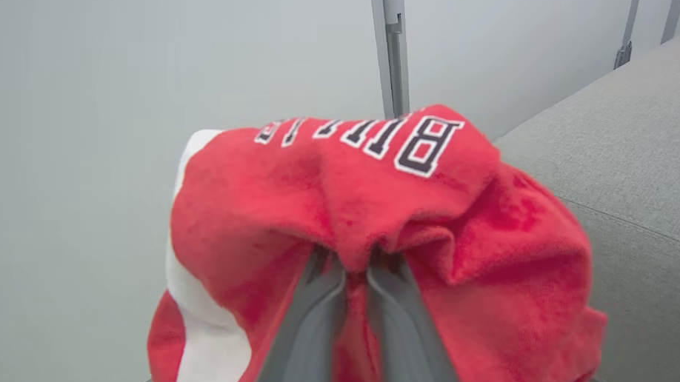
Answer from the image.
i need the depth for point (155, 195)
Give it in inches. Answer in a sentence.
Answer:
The camera sees point (155, 195) at a depth of 20.5 inches.
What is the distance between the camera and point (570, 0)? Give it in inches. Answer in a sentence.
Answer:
The distance between the lens and point (570, 0) is 37.4 inches.
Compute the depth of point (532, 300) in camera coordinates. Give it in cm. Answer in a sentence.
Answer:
Seen from the camera, point (532, 300) lies at a depth of 8.4 centimeters.
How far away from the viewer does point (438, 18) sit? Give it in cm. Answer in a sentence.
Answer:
The range from the camera to point (438, 18) is 70.8 centimeters.
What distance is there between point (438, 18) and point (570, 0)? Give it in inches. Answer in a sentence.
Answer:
Point (438, 18) and point (570, 0) are 21.1 inches apart.
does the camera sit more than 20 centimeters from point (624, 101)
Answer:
Yes.
